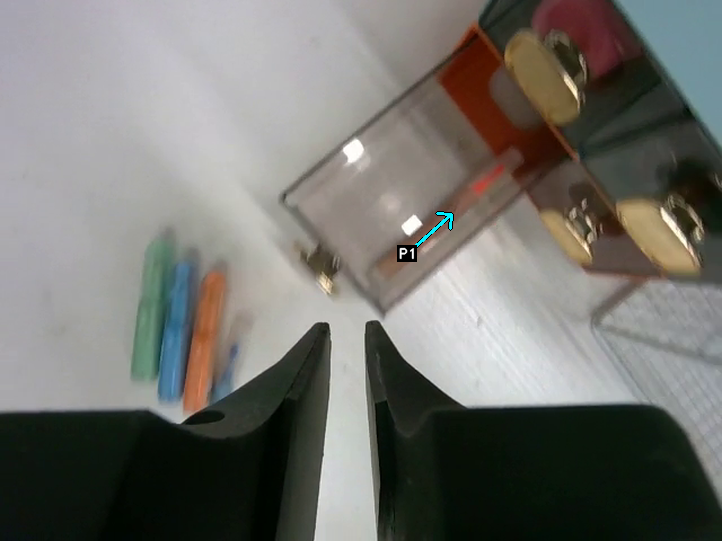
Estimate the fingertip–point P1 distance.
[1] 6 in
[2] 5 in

[1] 6 in

